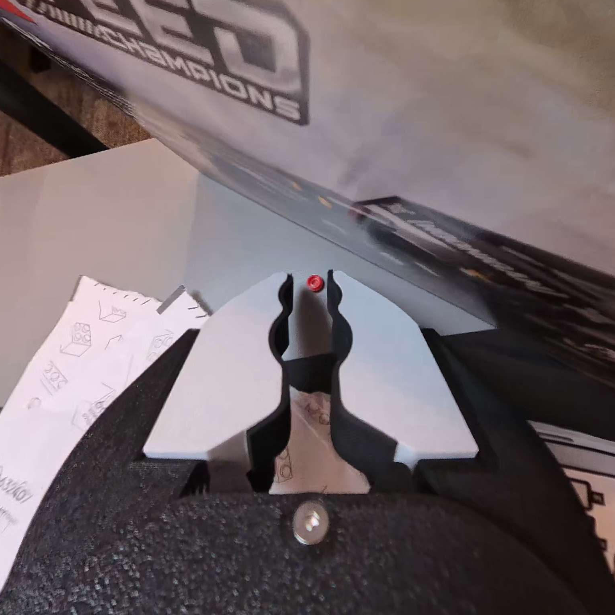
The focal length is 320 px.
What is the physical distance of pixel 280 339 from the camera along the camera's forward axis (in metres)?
0.101

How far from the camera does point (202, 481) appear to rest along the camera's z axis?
6.4cm

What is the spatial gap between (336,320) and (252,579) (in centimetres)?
7.0

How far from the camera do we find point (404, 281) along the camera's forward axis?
0.484 ft

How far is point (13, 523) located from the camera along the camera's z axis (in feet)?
0.483

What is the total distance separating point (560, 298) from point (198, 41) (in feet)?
0.227

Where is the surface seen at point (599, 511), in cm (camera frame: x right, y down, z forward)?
(10.0, 6.9, 11.2)

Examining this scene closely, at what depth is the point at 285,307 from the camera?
105 mm

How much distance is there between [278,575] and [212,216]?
0.162m

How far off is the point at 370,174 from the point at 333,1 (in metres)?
0.026

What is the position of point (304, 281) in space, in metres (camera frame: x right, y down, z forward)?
(-0.002, -0.013, 0.158)

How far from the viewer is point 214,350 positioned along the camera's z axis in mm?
88

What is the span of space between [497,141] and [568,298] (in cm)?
4.1

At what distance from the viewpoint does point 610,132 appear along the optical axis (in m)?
0.022

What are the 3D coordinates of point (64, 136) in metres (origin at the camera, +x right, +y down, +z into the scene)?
(-0.175, -0.124, 0.230)

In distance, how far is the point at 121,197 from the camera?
189mm

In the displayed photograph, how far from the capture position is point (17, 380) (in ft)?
0.588

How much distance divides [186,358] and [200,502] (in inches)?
1.57
